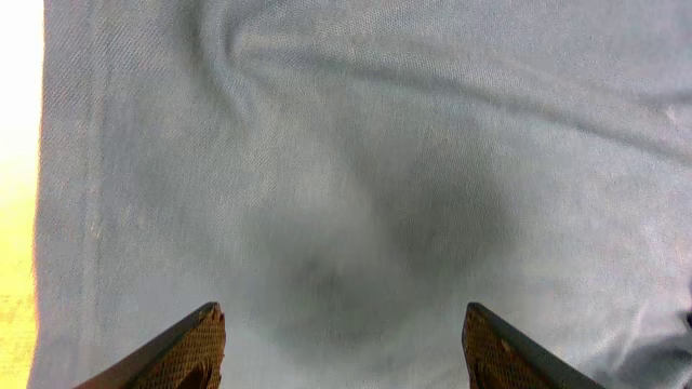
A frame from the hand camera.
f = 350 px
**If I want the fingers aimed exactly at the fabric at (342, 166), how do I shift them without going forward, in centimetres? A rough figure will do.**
left by 0 / up by 1

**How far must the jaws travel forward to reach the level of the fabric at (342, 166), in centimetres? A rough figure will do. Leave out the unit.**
8

